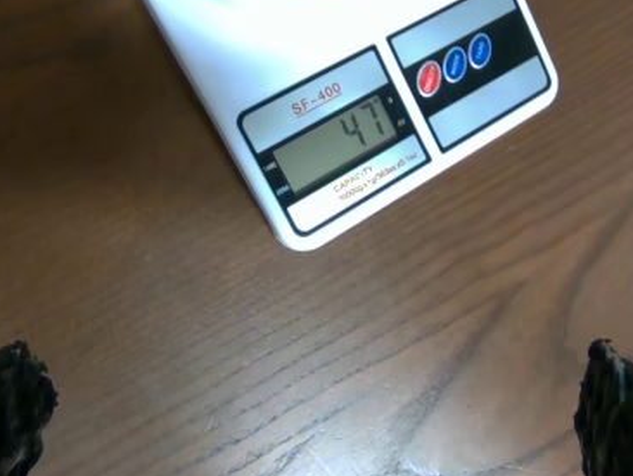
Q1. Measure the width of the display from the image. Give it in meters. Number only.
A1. 0.018

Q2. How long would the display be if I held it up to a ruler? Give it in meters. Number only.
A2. 0.051

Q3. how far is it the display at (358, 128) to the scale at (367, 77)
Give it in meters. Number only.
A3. 0.022

